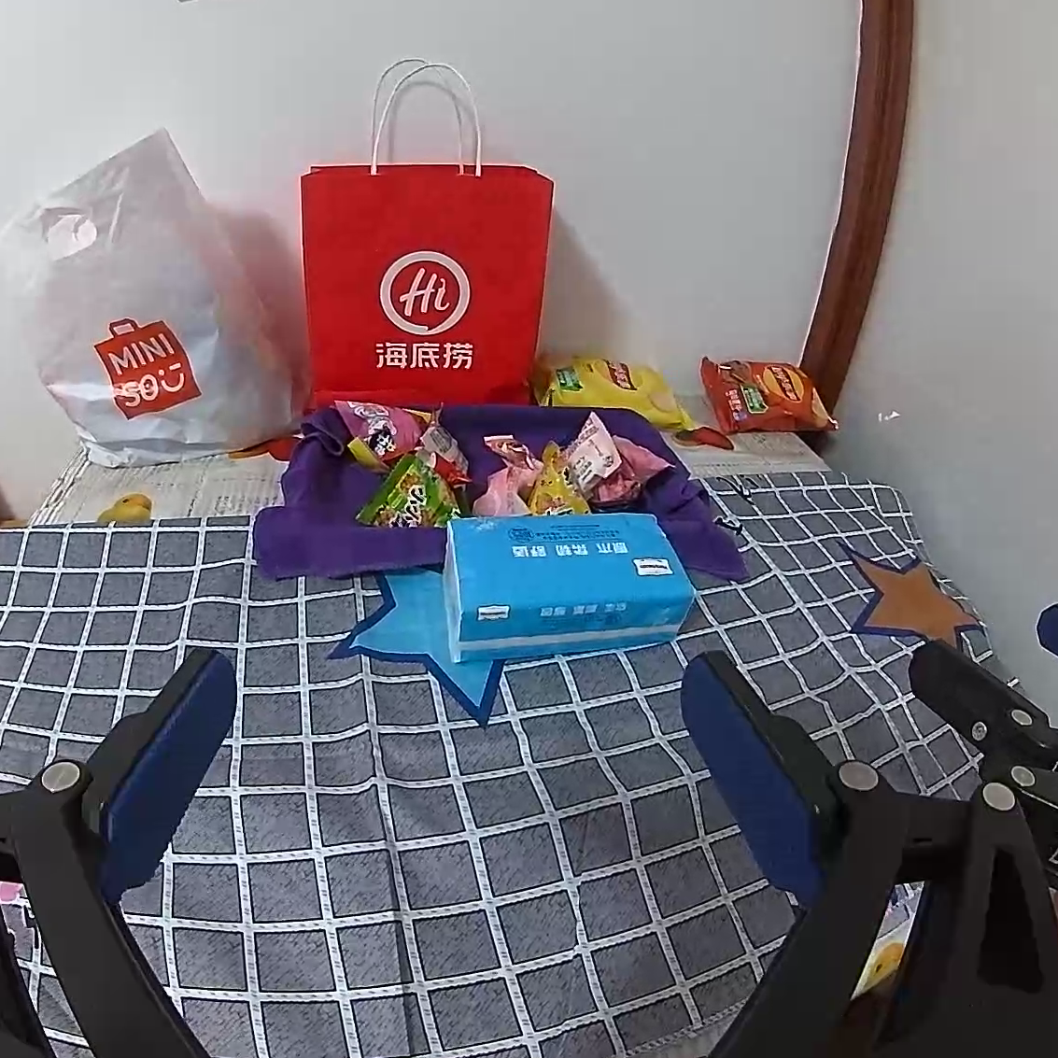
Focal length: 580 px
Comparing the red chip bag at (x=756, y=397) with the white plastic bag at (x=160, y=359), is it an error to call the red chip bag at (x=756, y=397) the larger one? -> Yes.
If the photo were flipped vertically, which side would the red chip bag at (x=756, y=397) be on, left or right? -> Right.
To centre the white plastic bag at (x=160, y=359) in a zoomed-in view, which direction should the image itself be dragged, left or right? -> Right.
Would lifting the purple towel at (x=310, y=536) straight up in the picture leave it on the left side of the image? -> Yes.
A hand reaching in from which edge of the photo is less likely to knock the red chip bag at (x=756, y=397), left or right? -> Left.
